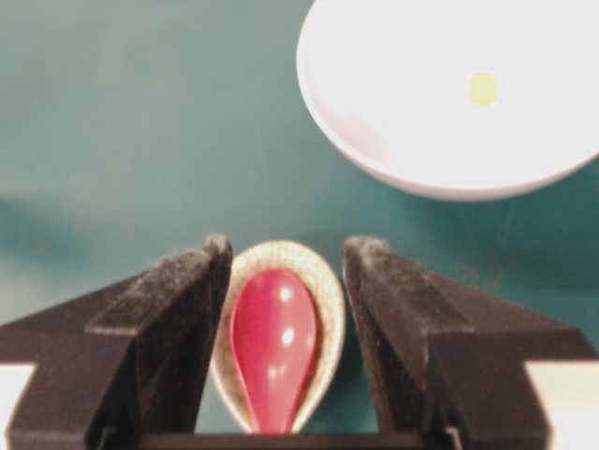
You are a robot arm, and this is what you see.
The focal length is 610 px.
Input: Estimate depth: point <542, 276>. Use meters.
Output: 0.288 m
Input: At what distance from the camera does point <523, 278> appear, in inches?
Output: 11.4 in
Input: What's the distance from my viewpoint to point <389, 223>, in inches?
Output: 12.4 in
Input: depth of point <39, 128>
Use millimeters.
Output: 395 mm
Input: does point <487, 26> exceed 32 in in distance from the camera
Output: no
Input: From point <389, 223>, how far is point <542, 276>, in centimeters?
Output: 7.8 cm
